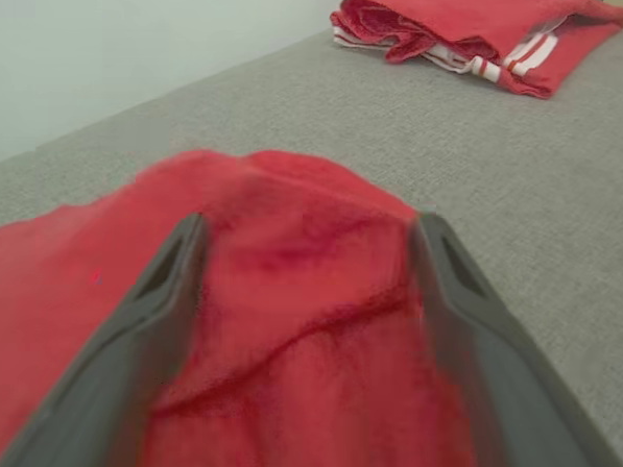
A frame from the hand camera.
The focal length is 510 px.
How far away from the viewer does the surface at (565, 190) sit?
Options: 17.7 cm | 25.6 cm
25.6 cm

What's the length of the vector from the surface at (529, 408) to the surface at (38, 52)?
Options: 26.6 cm | 50.1 cm
50.1 cm

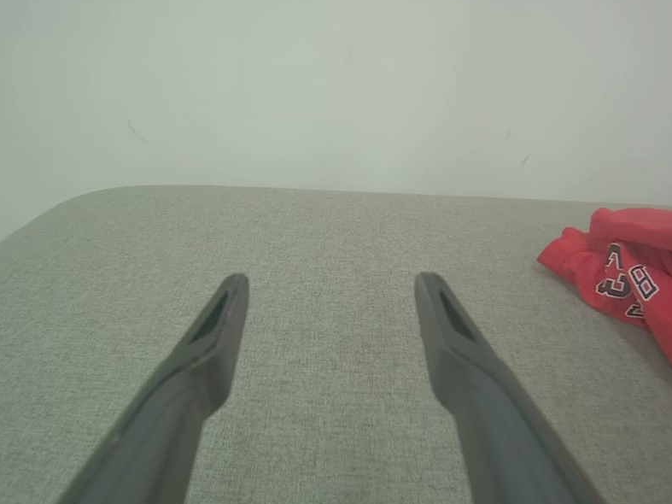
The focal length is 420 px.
How far away from the viewer does the surface at (144, 162) sit?
Options: 64.2 cm | 30.1 cm | 14.1 cm
64.2 cm

What's the length of the vector from the surface at (451, 336) to the surface at (311, 399)?
Options: 3.7 cm | 7.5 cm | 15.1 cm
15.1 cm

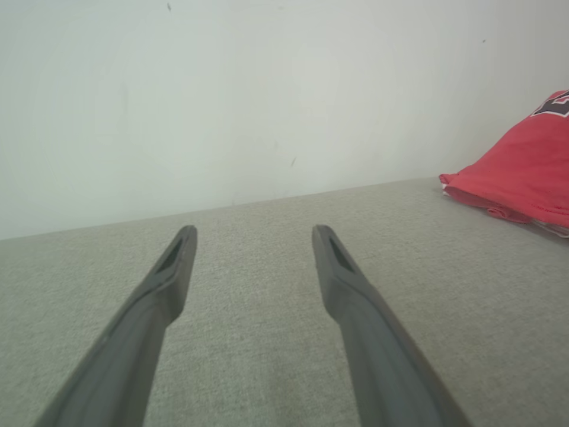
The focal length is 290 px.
How far away from the viewer does the pale wall @ (167, 88) sit?
Options: 12.2 cm | 22.9 cm | 43.0 cm
43.0 cm

What's the length of the vector from the pale wall @ (167, 88) to the surface at (145, 341)?
Options: 45.4 cm | 22.9 cm
45.4 cm

